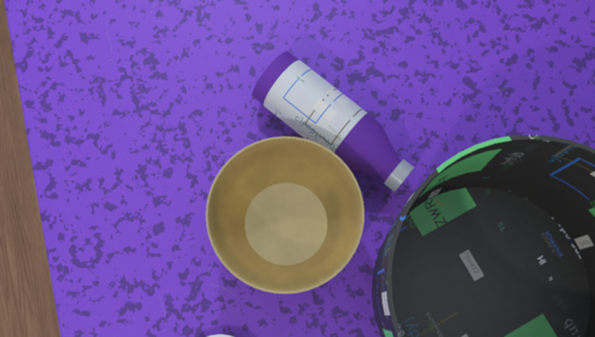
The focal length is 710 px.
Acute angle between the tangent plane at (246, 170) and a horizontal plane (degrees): 63°
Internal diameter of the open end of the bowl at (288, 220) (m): 0.136 meters
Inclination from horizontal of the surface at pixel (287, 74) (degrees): 7°
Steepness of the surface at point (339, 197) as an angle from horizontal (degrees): 57°
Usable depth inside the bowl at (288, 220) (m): 0.068 meters
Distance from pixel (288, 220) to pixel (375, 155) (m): 0.107 meters
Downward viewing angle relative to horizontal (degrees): 78°
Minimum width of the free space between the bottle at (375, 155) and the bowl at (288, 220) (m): 0.011 meters
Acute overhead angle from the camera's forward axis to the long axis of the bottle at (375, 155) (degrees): 51°
